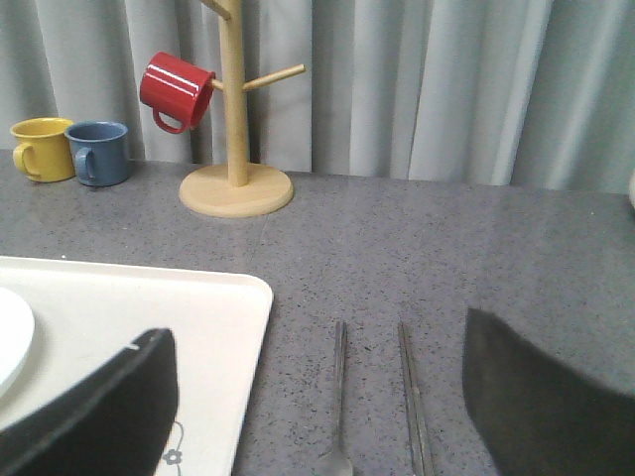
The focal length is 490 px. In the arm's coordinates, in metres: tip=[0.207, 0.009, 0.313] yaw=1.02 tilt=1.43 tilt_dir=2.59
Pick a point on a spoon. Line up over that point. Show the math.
Spoon: at (327, 461)
Going straight down, the gripper lands: below the picture
Offset right in the picture ≈ 0.003 m
Offset up in the picture ≈ 0.121 m
Picture right, in the arm's axes = (cos(yaw), sin(yaw)) = (cos(1.02), sin(1.02)) = (0.523, 0.852)
Picture up, in the arm's axes = (-sin(yaw), cos(yaw)) = (-0.852, 0.523)
Move = offset right * picture right + offset up * picture up = 0.003 * (0.523, 0.852) + 0.121 * (-0.852, 0.523) = (-0.102, 0.066) m
Goal = tip + move = (0.207, 0.009) + (-0.102, 0.066) = (0.105, 0.075) m
Distance to move = sqrt((-0.102)^2 + 0.066^2) = 0.121 m
Already lined up (within 0.02 m)? 0.121 >= 0.02, so no
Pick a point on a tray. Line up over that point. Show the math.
Tray: at (91, 307)
Going straight down, the gripper lands: below the picture
Offset right in the picture ≈ -0.205 m
Offset up in the picture ≈ 0.263 m
Picture right, in the arm's axes = (cos(yaw), sin(yaw)) = (cos(1.02), sin(1.02)) = (0.523, 0.852)
Picture up, in the arm's axes = (-sin(yaw), cos(yaw)) = (-0.852, 0.523)
Move = offset right * picture right + offset up * picture up = -0.205 * (0.523, 0.852) + 0.263 * (-0.852, 0.523) = (-0.331, -0.037) m
Goal = tip + move = (0.207, 0.009) + (-0.331, -0.037) = (-0.124, -0.028) m
Distance to move = sqrt((-0.331)^2 + (-0.037)^2) = 0.333 m
Already lined up (within 0.02 m)? 0.333 >= 0.02, so no
